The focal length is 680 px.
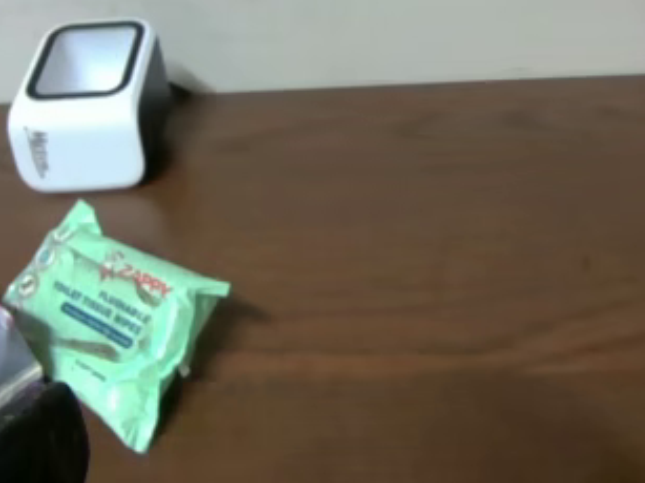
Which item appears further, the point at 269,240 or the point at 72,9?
the point at 72,9

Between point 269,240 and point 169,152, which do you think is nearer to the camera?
point 269,240

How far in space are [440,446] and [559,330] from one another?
0.090m

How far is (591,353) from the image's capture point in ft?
1.039

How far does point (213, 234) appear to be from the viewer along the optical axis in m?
0.439

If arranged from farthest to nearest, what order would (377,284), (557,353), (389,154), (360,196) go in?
(389,154), (360,196), (377,284), (557,353)

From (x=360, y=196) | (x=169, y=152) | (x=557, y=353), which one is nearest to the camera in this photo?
(x=557, y=353)

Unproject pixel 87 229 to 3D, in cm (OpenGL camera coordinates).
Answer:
(-11.9, 0.7, -36.7)

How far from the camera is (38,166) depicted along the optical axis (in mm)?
487

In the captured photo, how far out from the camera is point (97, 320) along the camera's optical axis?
33.0 centimetres

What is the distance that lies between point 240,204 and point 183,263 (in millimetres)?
65

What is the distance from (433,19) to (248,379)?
36.0 centimetres

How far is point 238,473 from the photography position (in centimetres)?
29.3

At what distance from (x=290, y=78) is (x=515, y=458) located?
41.5cm

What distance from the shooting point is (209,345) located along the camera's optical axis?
1.170ft

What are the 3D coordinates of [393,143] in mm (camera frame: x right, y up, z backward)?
(55, 74, -509)

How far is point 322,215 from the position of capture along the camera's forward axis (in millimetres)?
442

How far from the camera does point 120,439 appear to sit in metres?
0.316

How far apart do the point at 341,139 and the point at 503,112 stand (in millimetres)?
134

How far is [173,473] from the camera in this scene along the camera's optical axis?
29.8 cm

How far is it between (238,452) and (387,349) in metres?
0.084

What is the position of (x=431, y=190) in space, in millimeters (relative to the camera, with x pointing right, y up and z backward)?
(74, 35, -450)

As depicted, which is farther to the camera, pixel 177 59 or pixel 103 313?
pixel 177 59
